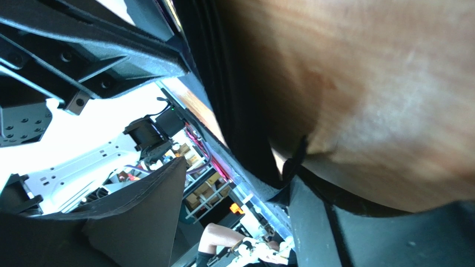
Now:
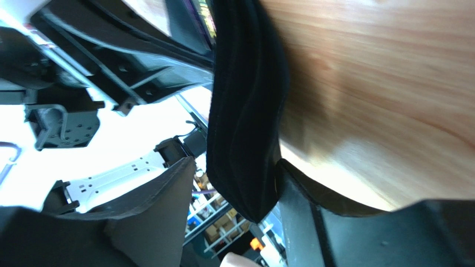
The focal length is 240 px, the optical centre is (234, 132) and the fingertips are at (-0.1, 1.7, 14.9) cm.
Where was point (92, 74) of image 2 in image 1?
[21, 67]
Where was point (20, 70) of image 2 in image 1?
out of view
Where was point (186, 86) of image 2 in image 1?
[149, 79]
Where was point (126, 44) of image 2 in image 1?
[64, 30]
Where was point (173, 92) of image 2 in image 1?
[134, 86]
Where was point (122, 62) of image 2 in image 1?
[63, 50]
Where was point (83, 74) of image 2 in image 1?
[8, 67]
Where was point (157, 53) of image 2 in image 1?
[107, 41]
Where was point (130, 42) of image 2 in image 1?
[68, 26]
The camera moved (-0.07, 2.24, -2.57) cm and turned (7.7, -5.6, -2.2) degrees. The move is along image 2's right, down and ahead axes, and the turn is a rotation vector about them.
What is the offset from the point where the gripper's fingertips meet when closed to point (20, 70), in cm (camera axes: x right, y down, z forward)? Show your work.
Match in image 1: out of view, so can't triangulate
Estimated depth ~ 21.4 cm
Right of the camera ~ -19.3 cm
Down from the camera ~ -5.6 cm
From the fingertips = (right, down, depth) - fingertips = (-19.3, -5.6, 21.4) - (-0.1, 1.7, 14.9) = (-19.2, -7.3, 6.5) cm
Between the fingers? no
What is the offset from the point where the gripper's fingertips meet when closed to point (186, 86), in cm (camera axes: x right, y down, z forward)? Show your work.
Match in image 1: (149, 79)
Lens distortion: small
Without the rotation = (149, 79) rotated by (-7.7, 5.6, 2.2) degrees = (177, 110)
Parallax in y = 110 - 86 = 24 px
Pixels from centre = 110 - 132 = -22 px
Depth = (focal length * move down - pixels from centre * move ahead) / parallax = (240 * 2.24 - (-22) * (-2.57)) / 24 = (537.6 - 56.54) / 24 = 481.06 / 24 = 20.0 cm
Right of the camera = (x - centre x) * depth / focal length = (186 - 234) * 20.0 / 240 = -4.0 cm
Down from the camera = (y - centre y) * depth / focal length = (86 - 132) * 20.0 / 240 = -3.8 cm
From the fingertips = (right, down, depth) - fingertips = (-4.0, -3.8, 20.0) - (-0.1, 1.7, 14.9) = (-3.9, -5.5, 5.1) cm
Between the fingers? no
